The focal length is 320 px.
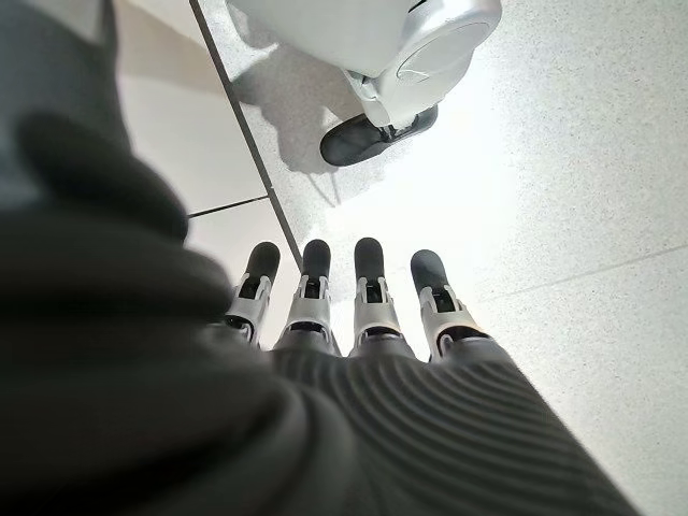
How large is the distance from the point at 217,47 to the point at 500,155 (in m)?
0.465

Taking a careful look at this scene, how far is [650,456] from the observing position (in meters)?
0.521

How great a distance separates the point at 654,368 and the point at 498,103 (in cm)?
48.8

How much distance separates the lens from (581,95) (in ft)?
1.403

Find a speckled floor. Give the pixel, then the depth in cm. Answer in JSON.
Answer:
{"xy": [581, 161], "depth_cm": 44.6}

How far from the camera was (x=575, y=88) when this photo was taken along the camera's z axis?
42.7 centimetres

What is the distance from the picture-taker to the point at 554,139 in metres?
0.444

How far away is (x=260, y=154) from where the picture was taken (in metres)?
0.534

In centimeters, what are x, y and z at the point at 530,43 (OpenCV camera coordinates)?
(28.8, -29.0, 42.5)

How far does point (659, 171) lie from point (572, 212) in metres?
0.125

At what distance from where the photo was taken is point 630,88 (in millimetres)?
422

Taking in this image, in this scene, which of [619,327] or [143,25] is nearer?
[143,25]

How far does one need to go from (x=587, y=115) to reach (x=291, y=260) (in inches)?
18.15

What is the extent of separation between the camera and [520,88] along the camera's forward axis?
437 millimetres

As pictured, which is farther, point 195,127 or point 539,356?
point 539,356

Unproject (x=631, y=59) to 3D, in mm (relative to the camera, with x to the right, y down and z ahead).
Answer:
(428, -270, 417)

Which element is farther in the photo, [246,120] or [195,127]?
[246,120]

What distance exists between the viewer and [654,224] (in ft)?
1.485
